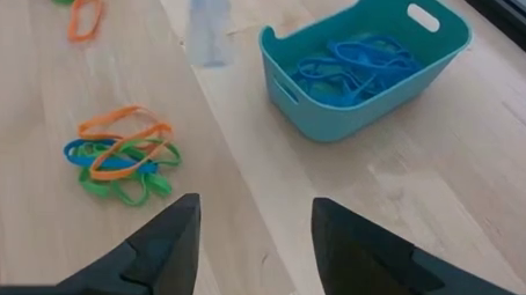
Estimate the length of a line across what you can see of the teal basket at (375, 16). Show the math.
Actual span: about 16.3 cm
Opposite edges: (270, 98), (455, 14)
Span in the image = sqrt((455 - 270)^2 + (98 - 14)^2) = 203 px
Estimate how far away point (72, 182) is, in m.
0.298
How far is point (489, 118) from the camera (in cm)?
31.5
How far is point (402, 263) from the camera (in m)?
0.068
